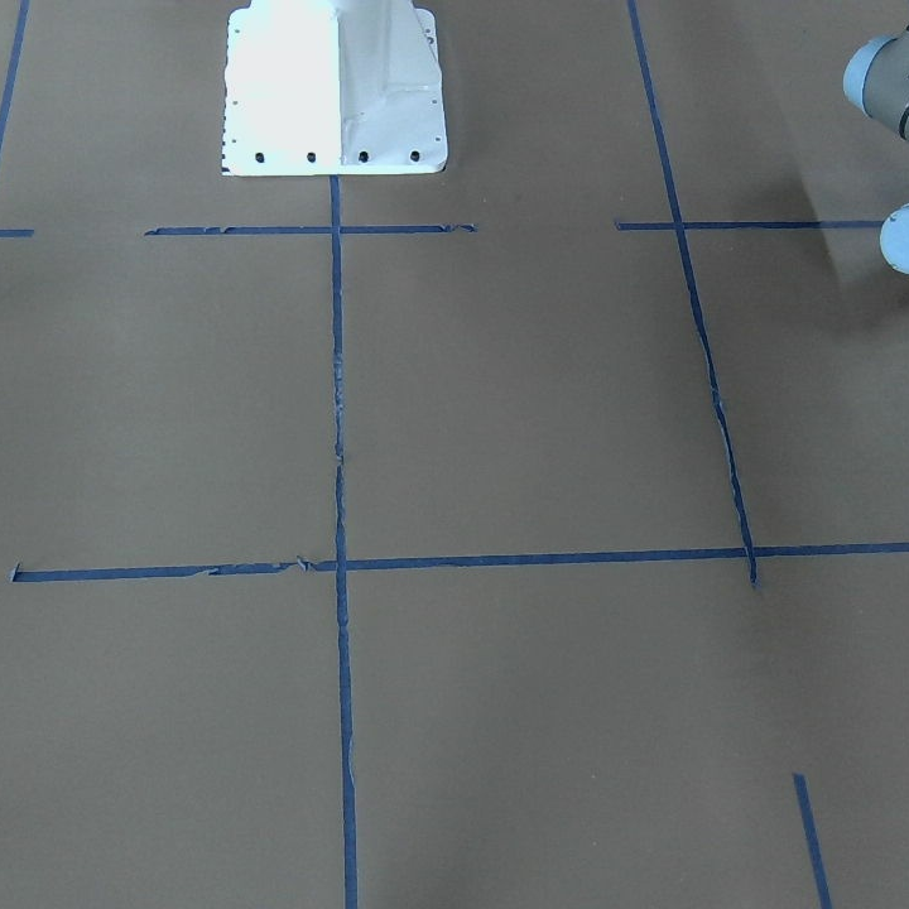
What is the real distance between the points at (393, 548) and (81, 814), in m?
0.354
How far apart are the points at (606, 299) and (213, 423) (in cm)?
45.0
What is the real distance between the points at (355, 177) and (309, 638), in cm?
54.2
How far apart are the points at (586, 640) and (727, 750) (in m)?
0.153
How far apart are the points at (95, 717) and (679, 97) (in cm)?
98.8
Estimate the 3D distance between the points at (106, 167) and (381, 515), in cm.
53.6
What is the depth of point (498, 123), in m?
1.078
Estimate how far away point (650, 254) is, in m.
1.007
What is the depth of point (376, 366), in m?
0.927
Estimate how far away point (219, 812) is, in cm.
74.4
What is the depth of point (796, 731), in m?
0.788
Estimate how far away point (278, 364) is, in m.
0.920
